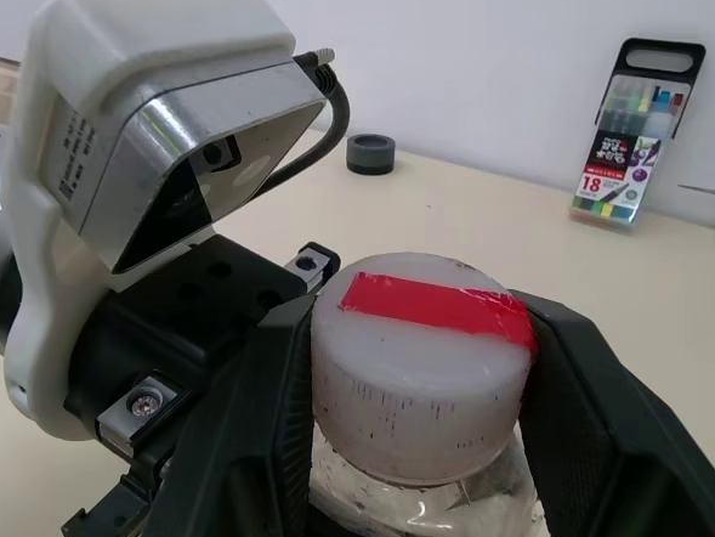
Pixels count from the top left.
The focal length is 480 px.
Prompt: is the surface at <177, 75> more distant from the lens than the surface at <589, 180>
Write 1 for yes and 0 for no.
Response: 0

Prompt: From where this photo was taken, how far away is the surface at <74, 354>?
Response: It's roughly 4.6 inches from the lens.

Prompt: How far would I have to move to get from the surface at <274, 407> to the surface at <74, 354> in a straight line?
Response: 3.1 inches or so.

